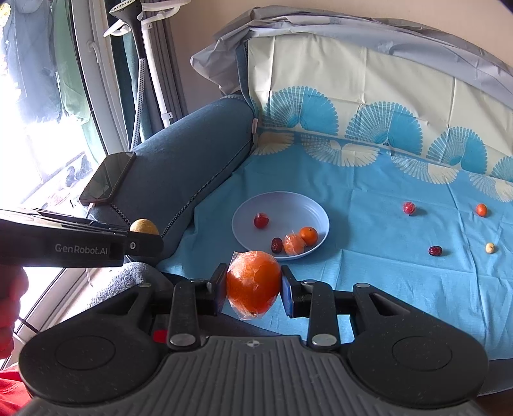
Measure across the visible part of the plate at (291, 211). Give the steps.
Real span ≈ 19.6 cm
Edges: (236, 210), (325, 238)
Span in the image = √((325 - 236)² + (238 - 210)²) = 93 px
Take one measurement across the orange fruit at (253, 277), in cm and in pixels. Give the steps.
Real span ≈ 3.8 cm
Edges: (252, 251), (255, 317)
Span in the image = √((255 - 252)² + (317 - 251)²) = 66 px
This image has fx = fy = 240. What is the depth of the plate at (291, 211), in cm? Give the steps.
Distance = focal length · real span / span in the image = 240 · 19.6 / 93 = 50.6 cm
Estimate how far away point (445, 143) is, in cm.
58.9
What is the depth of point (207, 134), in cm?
60.8
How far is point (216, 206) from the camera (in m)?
0.568
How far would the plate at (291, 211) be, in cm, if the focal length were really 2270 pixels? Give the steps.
Distance = focal length · real span / span in the image = 2270 · 19.6 / 93 = 478.4 cm
